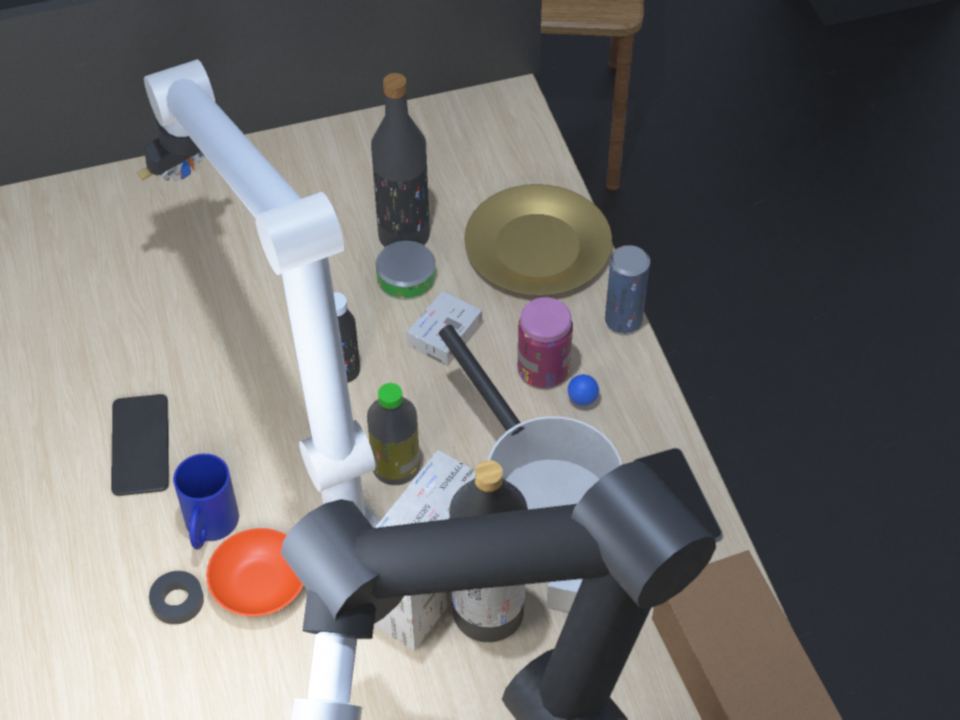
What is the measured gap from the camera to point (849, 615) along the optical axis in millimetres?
2828

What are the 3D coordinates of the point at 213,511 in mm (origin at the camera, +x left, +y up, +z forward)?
(329, -187, 1984)

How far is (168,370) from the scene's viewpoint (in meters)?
2.20

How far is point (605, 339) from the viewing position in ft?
7.31

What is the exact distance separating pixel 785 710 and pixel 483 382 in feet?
1.83

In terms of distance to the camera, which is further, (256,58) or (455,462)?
(256,58)

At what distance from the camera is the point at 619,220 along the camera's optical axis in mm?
3391

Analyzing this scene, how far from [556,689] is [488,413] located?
22.92 inches

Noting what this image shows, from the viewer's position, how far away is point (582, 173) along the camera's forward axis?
347.3cm

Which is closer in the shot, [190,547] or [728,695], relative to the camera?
[728,695]

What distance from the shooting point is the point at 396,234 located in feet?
7.53

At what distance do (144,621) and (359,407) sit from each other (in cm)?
40.6

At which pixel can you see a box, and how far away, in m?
(439, 317), 2.213 m

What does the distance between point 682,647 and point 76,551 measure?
76.7 centimetres

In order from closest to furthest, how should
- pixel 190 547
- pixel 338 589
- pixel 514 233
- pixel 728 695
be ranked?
pixel 338 589, pixel 728 695, pixel 190 547, pixel 514 233

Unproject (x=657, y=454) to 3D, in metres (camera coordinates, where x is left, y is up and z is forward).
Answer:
(-0.232, -0.124, 2.104)

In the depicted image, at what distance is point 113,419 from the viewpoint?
2.14 m

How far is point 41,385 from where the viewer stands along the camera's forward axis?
7.167 feet

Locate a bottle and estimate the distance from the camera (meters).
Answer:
(393,436), 1.996 meters
